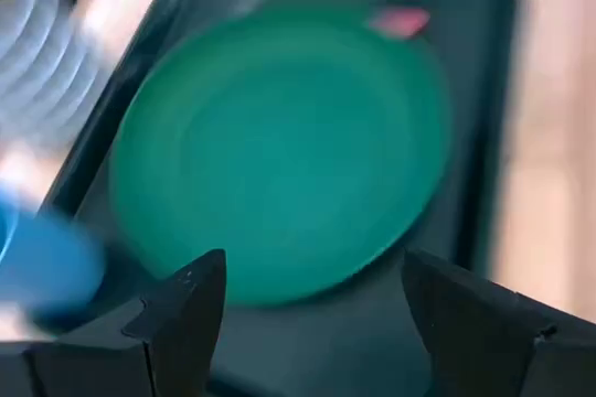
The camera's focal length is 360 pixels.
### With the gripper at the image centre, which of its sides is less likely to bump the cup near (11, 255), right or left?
right

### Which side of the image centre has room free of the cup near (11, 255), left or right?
right

